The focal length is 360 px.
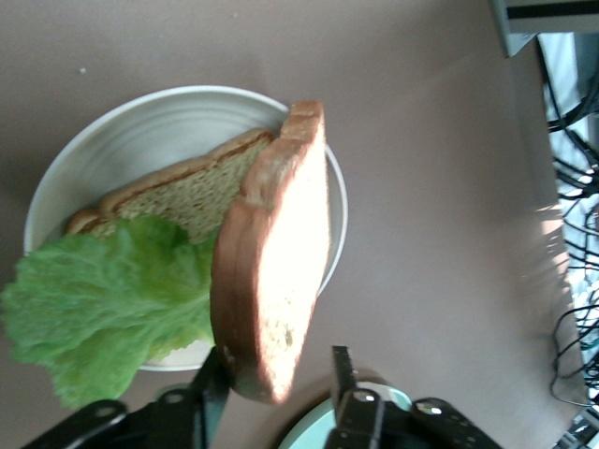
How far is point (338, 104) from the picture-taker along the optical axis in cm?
27.0

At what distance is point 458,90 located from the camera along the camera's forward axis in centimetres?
32.1

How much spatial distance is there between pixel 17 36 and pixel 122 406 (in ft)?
0.59

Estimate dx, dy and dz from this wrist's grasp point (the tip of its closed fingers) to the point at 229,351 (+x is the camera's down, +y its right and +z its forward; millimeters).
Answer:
(-18, -16, -35)

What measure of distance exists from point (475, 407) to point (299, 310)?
676 mm

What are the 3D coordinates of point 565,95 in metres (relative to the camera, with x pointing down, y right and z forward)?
(-0.145, 0.288, 0.394)

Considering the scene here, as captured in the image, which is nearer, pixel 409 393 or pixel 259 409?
pixel 259 409

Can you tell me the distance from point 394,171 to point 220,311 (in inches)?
9.65

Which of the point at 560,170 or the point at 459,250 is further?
the point at 560,170

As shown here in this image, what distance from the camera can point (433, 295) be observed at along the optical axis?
1.445 feet

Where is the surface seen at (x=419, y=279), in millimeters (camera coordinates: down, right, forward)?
(58, 133, 413)

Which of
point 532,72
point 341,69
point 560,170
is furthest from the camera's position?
point 560,170

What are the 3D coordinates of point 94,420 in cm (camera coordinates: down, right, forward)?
(5.5, -5.9, 10.2)

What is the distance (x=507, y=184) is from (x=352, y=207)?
22.1 cm

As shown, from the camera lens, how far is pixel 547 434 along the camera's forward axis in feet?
3.41

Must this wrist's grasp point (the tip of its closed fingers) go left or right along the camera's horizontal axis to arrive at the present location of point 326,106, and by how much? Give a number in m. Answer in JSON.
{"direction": "right", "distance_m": 0.028}

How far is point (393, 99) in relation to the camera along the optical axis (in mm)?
293

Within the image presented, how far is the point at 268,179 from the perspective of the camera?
128 mm

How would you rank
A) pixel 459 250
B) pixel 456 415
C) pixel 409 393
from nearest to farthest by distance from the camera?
pixel 456 415 → pixel 459 250 → pixel 409 393

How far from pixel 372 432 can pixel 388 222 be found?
0.27 metres

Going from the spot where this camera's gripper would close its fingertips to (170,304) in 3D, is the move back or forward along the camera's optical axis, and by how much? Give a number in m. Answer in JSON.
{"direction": "forward", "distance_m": 0.047}

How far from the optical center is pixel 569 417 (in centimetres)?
107.6

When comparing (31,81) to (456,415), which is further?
(31,81)

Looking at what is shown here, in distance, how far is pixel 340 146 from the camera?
0.29 m

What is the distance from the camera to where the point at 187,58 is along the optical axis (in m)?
0.21

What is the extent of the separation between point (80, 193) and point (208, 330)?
0.11 metres

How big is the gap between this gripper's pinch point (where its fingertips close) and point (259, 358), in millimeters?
40
